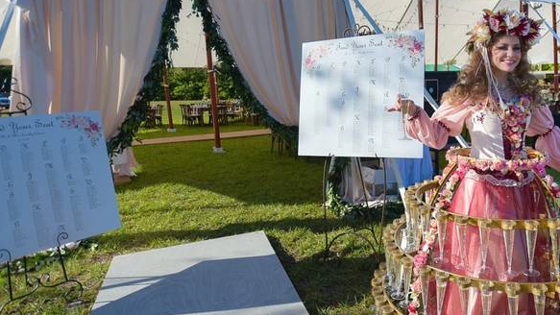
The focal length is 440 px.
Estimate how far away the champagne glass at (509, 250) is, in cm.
201.2
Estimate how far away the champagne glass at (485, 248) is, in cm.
204.5
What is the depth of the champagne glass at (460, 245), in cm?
217.0
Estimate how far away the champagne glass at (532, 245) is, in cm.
200.0
